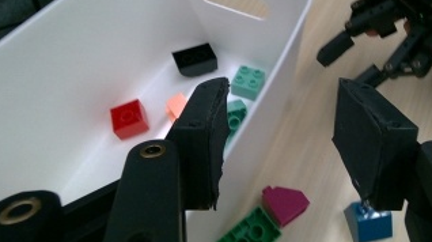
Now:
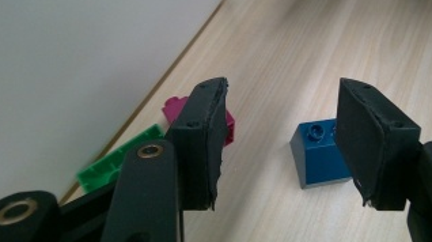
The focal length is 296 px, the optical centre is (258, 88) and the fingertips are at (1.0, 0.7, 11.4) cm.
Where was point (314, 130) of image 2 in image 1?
[362, 207]
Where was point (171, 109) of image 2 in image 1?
[268, 196]
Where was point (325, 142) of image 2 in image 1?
[370, 215]
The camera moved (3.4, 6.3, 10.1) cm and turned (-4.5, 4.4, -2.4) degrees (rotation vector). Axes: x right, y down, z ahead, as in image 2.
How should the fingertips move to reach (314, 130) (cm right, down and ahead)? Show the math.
Same point in image 1: (362, 207)
Lens distortion: small
With the camera's turn undone = (362, 207) rotated by (4.5, -4.4, 2.4) degrees = (330, 182)
Parallax in y = 182 - 130 = 52 px
Pixels from centre = 182 - 88 = 94 px
Depth = (focal length × move down - pixels from centre × move ahead) / parallax = (296 × 6.3 - 94 × 10.1) / 52 = (1864.8 - 949.4) / 52 = 915.4 / 52 = 17.6 cm
Right of the camera = (x - centre x) × depth / focal length = (314 - 258) × 17.6 / 296 = 3.3 cm
Down from the camera = (y - centre y) × depth / focal length = (130 - 88) × 17.6 / 296 = 2.5 cm
Offset = (right, down, depth) - fingertips = (3.3, 2.5, 17.6) - (1.0, 0.7, 11.4) = (2.3, 1.8, 6.2) cm
Is that point where the fingertips would close? no
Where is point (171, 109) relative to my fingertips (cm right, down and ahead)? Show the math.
Same point in image 1: (268, 196)
Lens distortion: small
With the camera's turn undone = (268, 196) rotated by (4.5, -4.4, 2.4) degrees = (241, 170)
Parallax in x = 241 - 171 = 70 px
Pixels from centre = 241 - 258 = -17 px
Depth = (focal length × move right - pixels from centre × move ahead) / parallax = (296 × 3.4 - (-17) × 10.1) / 70 = (1006.4 - (-171.7)) / 70 = 1178.1 / 70 = 16.8 cm
Right of the camera = (x - centre x) × depth / focal length = (171 - 258) × 16.8 / 296 = -4.9 cm
Down from the camera = (y - centre y) × depth / focal length = (109 - 88) × 16.8 / 296 = 1.2 cm
Offset = (right, down, depth) - fingertips = (-4.9, 1.2, 16.8) - (1.0, 0.7, 11.4) = (-5.9, 0.5, 5.4) cm
Is that point where the fingertips would close? no
